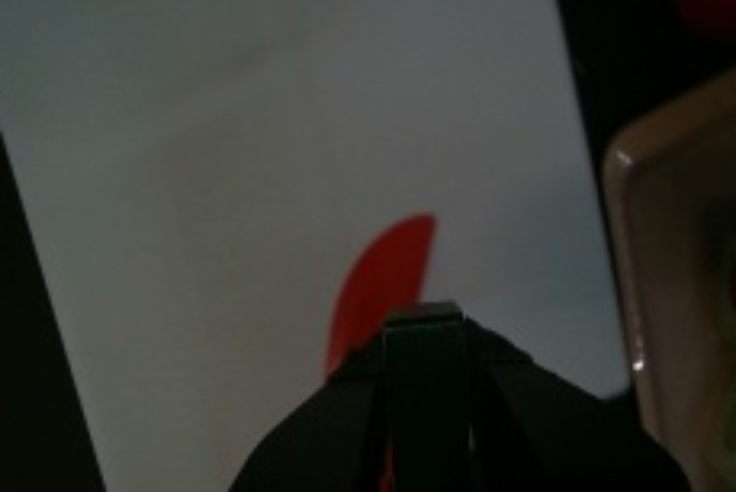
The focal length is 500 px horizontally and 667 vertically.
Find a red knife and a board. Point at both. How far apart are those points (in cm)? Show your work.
Red knife: pixel (380, 287), depth ~ 25.1 cm
Board: pixel (245, 110), depth ~ 24.9 cm
Offset across the image ~ 9.4 cm
Depth offset = 25.1 - 24.9 = 0.2 cm
Straight-line distance = sqrt(offset across the image**2 + depth offset**2) = sqrt(9.4**2 + 0.2**2) = 9.4 cm
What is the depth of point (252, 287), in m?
0.26
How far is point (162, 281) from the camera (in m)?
0.26
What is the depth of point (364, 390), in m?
0.11
